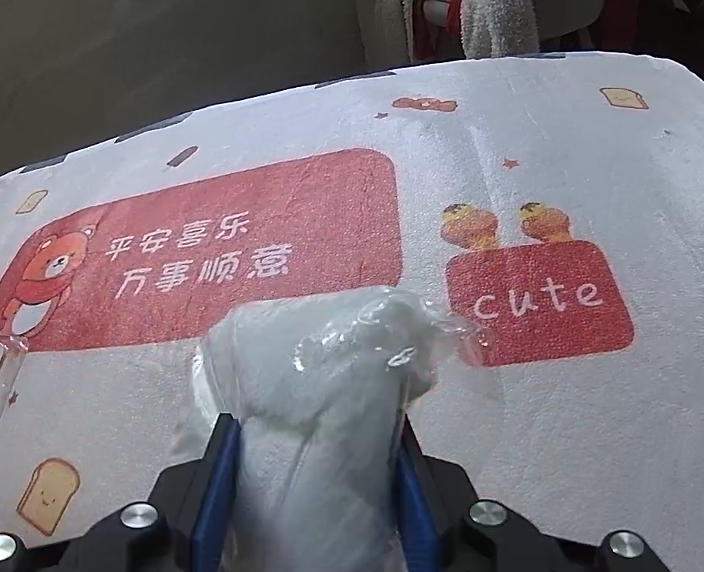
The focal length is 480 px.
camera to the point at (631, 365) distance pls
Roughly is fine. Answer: 0.19 meters
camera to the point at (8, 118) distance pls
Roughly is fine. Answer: 0.90 meters
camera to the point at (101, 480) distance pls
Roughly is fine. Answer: 0.21 meters
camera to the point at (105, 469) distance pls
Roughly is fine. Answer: 0.21 meters
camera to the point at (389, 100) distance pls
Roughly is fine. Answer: 0.42 meters
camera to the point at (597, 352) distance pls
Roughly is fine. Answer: 0.20 meters
